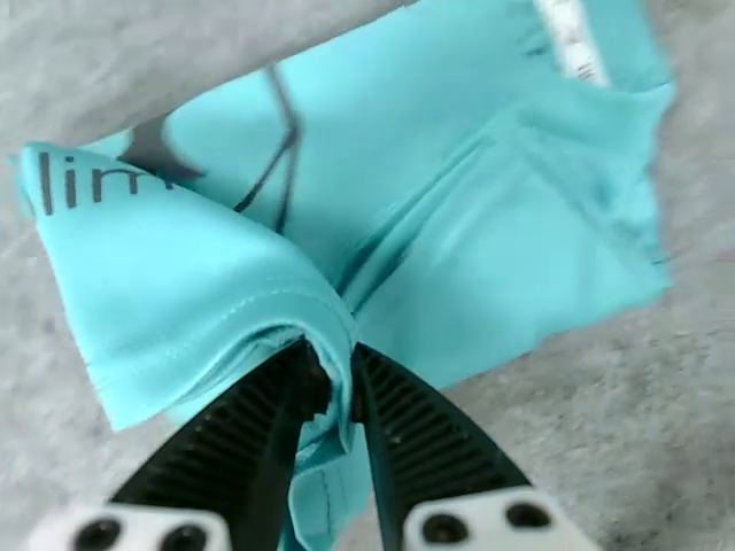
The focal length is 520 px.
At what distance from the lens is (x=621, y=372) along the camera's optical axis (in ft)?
0.718

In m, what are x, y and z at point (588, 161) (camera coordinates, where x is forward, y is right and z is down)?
(0.176, 0.079, -0.036)

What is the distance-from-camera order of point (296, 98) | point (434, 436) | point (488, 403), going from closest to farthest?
point (434, 436) → point (296, 98) → point (488, 403)

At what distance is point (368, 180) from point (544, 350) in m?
0.106

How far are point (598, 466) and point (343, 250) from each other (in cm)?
15.5

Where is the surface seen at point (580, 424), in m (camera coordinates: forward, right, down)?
(0.224, 0.097, 0.066)

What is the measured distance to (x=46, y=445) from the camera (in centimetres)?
21.7

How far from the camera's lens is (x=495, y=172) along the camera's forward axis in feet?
0.566

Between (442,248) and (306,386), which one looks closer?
(306,386)

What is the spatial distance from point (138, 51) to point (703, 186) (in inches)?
8.47

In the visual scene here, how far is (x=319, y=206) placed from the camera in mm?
173

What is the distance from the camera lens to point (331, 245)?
175 millimetres

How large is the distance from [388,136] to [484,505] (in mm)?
122

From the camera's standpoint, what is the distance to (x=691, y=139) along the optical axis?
0.198m

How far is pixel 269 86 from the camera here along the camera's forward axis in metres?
0.167

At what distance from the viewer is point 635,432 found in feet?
0.743

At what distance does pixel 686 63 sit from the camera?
0.191 meters

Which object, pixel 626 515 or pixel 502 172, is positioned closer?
pixel 502 172

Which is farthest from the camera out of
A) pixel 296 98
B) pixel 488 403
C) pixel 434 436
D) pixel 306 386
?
pixel 488 403

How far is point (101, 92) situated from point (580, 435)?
9.15 inches

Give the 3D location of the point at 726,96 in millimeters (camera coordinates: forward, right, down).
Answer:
(195, 139, -64)

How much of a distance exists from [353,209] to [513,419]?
0.119 metres
